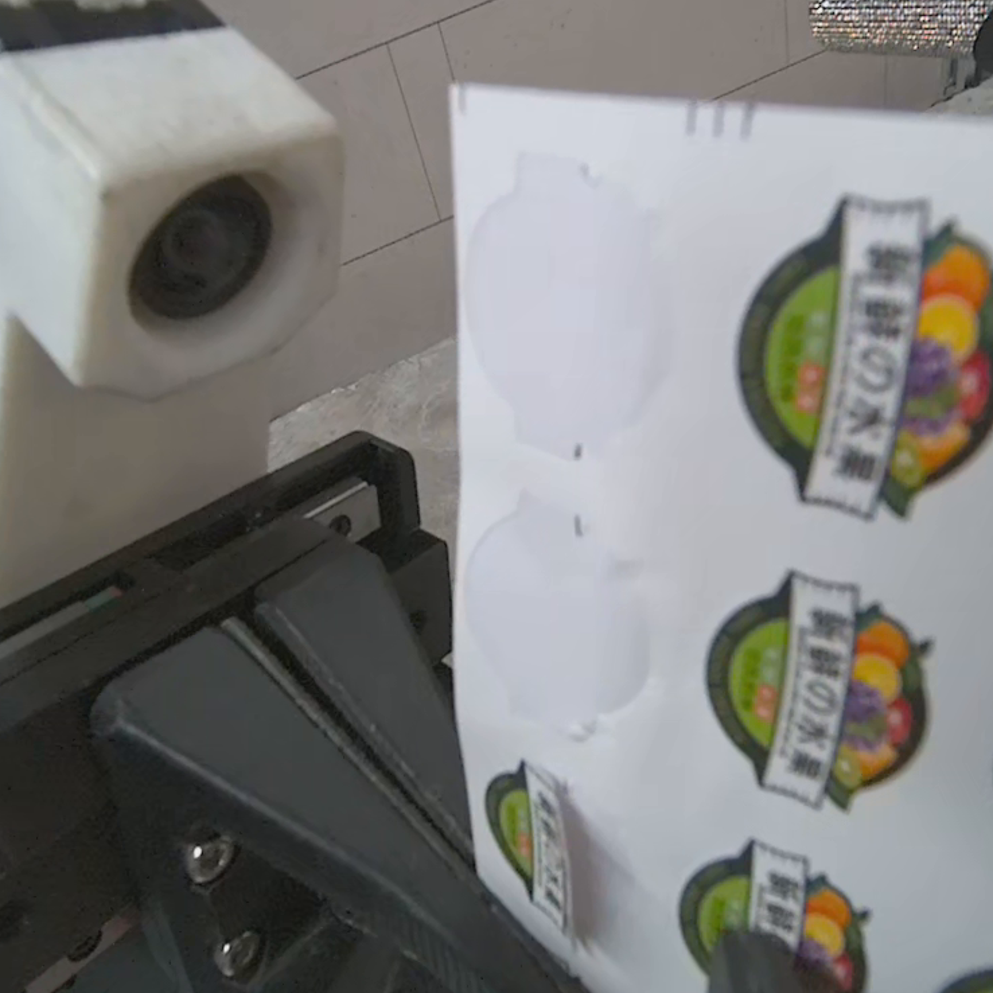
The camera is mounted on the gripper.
Ignore everything else; how wide is the sticker at pixel (876, 320) in centimeters? Around 1.8 centimeters, I'd say.
Where along the depth axis is the sticker at pixel (876, 320), counting from the camera in centimeters? Roughly 6.3 centimeters from the viewpoint.
